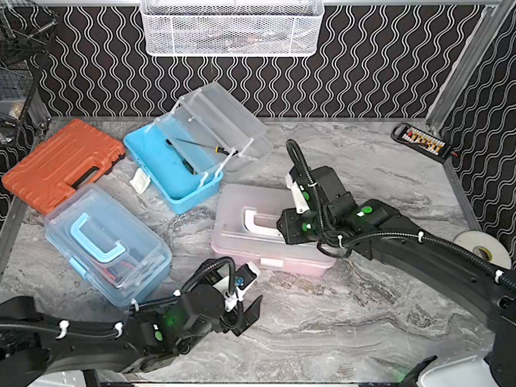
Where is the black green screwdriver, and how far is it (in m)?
(171, 145), 1.060 m
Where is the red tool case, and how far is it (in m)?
(85, 153), 1.078 m
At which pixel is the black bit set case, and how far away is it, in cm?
(415, 138), 116.4 cm
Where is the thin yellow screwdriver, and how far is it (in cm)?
(218, 150), 104.2 cm
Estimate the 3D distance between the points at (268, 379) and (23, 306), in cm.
52.0
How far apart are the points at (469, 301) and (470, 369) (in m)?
0.130
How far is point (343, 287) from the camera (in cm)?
91.3
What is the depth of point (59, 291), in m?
0.907
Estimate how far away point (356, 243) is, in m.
0.601
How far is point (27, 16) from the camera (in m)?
1.014
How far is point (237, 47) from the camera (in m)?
0.916
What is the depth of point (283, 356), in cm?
82.0
